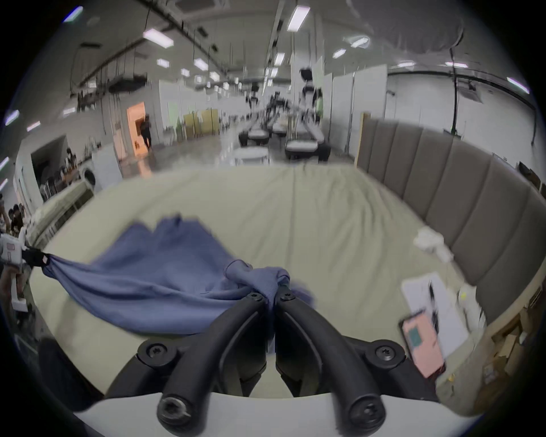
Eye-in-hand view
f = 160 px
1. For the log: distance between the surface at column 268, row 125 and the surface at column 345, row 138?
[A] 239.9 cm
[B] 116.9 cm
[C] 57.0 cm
[A]
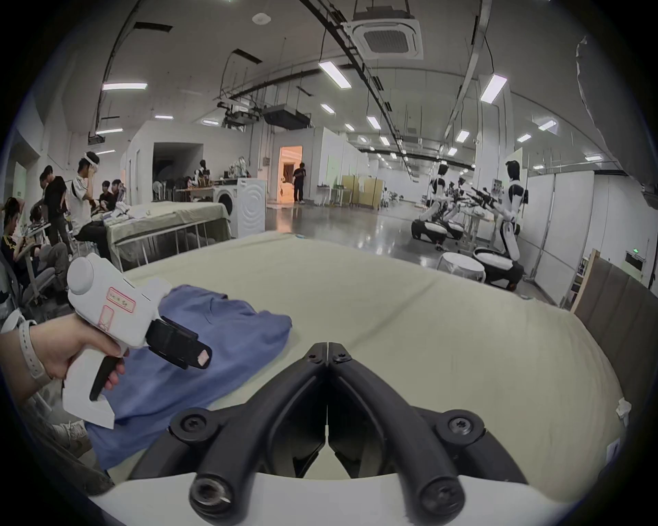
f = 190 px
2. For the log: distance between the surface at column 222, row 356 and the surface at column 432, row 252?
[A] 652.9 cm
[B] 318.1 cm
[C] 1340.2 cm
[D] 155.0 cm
[B]
